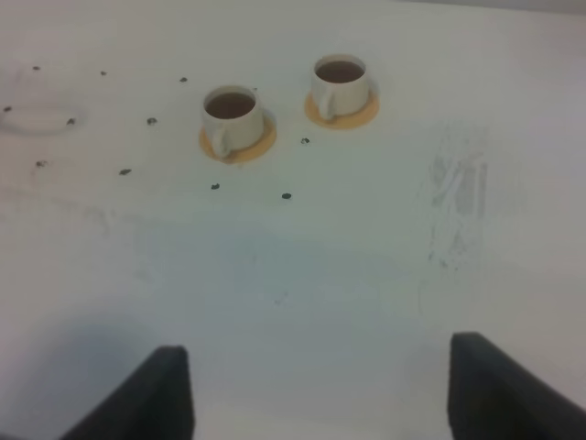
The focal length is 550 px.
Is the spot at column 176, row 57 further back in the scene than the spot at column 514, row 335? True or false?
True.
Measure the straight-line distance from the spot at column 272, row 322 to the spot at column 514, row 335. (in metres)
0.167m.
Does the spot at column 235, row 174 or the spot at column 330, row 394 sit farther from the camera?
The spot at column 235, row 174.
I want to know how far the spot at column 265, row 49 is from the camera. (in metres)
0.644m.
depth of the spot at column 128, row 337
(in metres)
0.403m.
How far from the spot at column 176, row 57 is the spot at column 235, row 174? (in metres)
0.217m.
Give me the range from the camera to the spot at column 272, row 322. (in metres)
0.401m.
